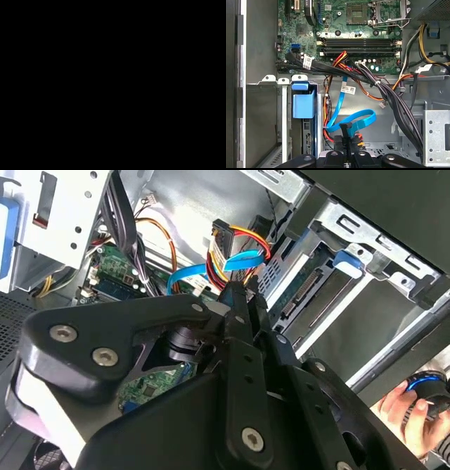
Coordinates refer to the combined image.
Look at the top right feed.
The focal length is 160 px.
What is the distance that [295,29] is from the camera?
0.318 meters

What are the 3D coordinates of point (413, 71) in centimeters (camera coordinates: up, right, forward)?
(2.2, 13.8, 29.8)

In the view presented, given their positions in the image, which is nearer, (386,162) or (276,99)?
(386,162)

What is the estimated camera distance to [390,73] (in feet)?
1.058

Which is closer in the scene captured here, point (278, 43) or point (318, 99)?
point (318, 99)

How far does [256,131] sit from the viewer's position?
0.775 feet

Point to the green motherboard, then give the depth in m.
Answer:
(340, 26), 0.320 m

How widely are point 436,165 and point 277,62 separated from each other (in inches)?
10.96

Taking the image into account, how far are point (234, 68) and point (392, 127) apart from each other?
0.808 ft

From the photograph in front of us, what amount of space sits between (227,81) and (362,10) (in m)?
0.267

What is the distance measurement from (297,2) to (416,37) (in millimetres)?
238

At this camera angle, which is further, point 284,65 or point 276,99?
point 276,99

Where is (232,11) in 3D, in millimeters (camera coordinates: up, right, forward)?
(73, -108, 160)

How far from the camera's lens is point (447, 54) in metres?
0.328

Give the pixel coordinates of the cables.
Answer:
(385, 91)

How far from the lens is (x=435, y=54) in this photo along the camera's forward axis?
0.329 meters

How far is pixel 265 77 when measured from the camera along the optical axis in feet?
0.581

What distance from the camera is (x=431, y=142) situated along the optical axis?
0.176 metres

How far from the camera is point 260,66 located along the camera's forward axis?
0.780 ft
